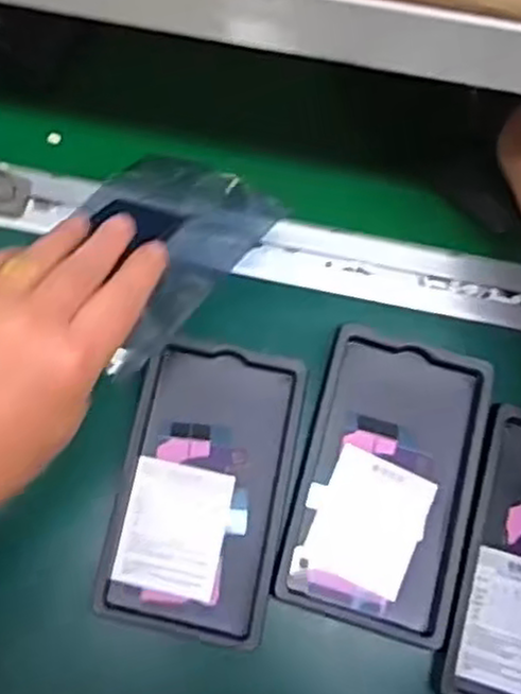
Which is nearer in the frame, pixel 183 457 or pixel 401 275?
pixel 183 457

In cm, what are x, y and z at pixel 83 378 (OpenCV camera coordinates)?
(-7.0, 1.2, 30.3)

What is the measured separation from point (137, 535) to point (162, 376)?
0.092m

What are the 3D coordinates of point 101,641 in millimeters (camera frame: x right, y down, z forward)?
(-94, 171, 462)

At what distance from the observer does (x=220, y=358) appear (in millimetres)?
474

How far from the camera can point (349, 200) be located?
538 millimetres

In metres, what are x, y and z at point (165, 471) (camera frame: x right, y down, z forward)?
(-0.056, 0.071, 0.449)

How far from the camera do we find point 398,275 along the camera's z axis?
0.503m

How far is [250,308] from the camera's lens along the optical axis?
484 mm

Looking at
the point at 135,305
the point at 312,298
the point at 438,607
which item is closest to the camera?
the point at 135,305

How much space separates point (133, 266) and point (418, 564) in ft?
0.783

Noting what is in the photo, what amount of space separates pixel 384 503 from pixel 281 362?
7.78 inches

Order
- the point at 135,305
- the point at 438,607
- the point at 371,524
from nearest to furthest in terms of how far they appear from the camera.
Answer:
the point at 135,305
the point at 438,607
the point at 371,524

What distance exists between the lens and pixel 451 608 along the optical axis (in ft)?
1.436

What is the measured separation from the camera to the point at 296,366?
0.461 metres

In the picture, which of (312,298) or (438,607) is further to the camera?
(312,298)

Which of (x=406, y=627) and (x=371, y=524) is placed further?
(x=371, y=524)

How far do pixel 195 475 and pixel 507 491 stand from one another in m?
0.179

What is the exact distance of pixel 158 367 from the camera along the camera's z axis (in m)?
0.462

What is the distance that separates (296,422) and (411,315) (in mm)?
102

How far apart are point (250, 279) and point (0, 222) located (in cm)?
16.5

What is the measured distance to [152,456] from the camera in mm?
451

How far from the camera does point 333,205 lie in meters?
0.540
